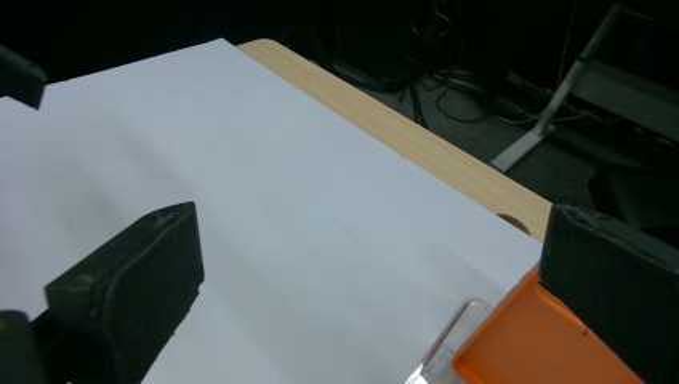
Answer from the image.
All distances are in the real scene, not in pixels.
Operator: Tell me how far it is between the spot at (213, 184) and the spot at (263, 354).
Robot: 18.8 cm
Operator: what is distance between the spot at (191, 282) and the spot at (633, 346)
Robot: 9.0 cm
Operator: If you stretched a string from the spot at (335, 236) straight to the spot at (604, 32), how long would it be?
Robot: 138.7 cm
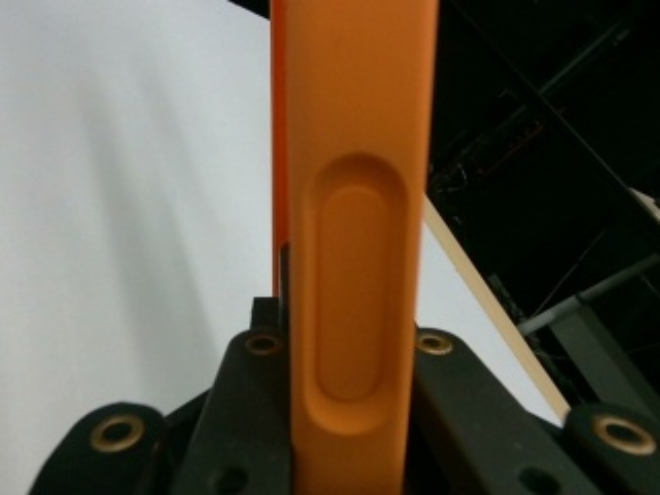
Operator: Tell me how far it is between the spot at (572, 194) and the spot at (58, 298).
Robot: 172.5 cm
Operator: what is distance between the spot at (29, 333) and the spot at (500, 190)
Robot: 197.5 cm
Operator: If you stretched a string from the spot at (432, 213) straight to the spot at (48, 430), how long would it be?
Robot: 49.9 cm
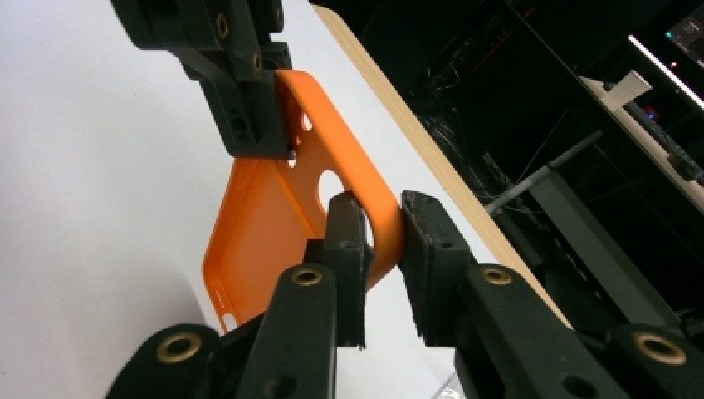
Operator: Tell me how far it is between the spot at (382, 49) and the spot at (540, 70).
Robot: 68.8 cm
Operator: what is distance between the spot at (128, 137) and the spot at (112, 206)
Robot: 6.2 cm
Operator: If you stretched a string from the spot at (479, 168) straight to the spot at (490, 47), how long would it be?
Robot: 63.8 cm
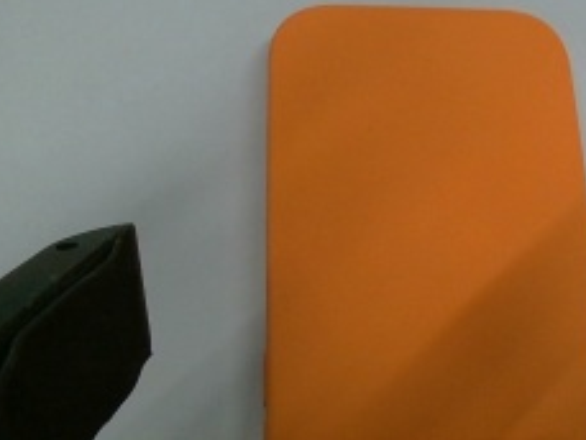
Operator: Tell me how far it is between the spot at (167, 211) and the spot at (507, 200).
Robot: 8.0 cm
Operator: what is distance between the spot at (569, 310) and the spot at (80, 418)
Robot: 9.7 cm
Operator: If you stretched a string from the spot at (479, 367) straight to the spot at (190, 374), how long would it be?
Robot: 6.4 cm
